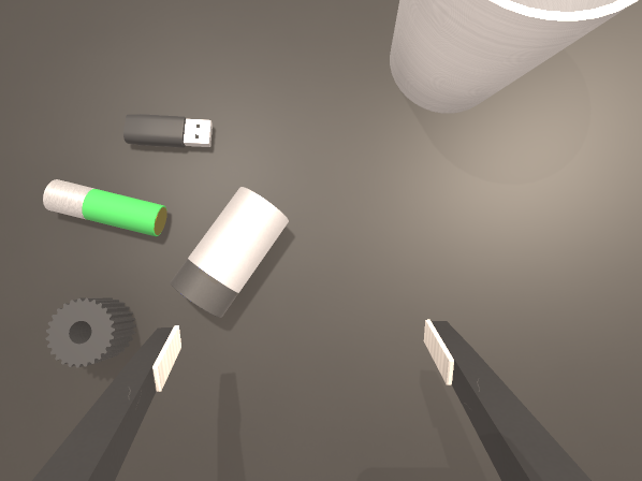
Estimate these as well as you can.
1. Before grasping the gear, should you move the gripper right?
No.
2. Give the depth of the battery @ (230,252) relative to the camera.
6.3 inches.
3. Looking at the gripper, is the cup off to its left or its right?
Right.
